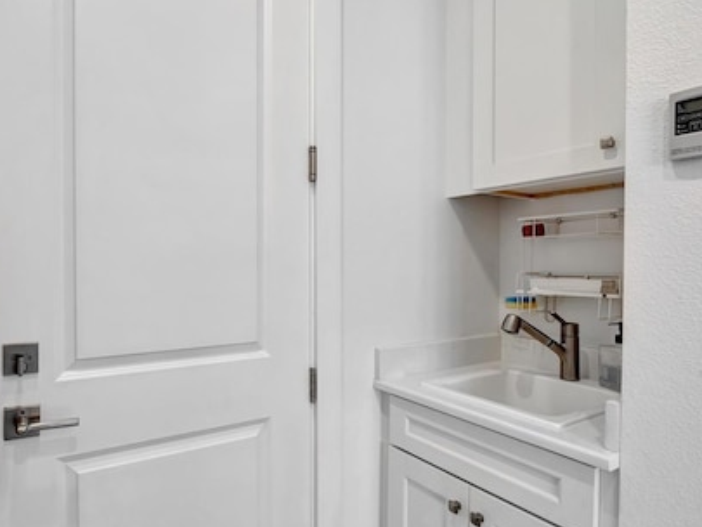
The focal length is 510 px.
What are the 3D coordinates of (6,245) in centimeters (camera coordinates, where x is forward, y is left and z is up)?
(102, 74, 4)

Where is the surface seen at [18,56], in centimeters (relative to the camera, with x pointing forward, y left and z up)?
(102, 71, 45)

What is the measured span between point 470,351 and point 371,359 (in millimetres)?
426

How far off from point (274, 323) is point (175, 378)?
0.31 metres

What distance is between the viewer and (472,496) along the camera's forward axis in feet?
4.49

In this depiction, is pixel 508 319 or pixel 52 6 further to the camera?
pixel 508 319

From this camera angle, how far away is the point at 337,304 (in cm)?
154

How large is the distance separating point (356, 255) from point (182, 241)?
540 millimetres

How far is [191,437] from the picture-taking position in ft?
4.25

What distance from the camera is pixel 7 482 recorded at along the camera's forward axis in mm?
1031

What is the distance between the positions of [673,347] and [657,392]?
0.09 meters

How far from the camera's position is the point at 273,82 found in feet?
4.57

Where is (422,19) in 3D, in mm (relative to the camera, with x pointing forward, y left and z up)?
(1715, -226, 803)

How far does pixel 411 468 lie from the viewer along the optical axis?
1.54 m

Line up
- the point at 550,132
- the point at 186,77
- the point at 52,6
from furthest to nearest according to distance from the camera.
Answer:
1. the point at 550,132
2. the point at 186,77
3. the point at 52,6

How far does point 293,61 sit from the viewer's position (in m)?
1.43

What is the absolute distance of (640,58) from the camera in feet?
3.58

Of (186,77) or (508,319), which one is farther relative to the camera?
(508,319)

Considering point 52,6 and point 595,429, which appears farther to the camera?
point 595,429

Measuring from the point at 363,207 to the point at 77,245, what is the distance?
82 cm

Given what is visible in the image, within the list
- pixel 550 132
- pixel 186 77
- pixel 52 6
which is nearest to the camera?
pixel 52 6

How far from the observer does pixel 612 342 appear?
1.66 metres

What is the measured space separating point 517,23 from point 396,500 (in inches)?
57.3
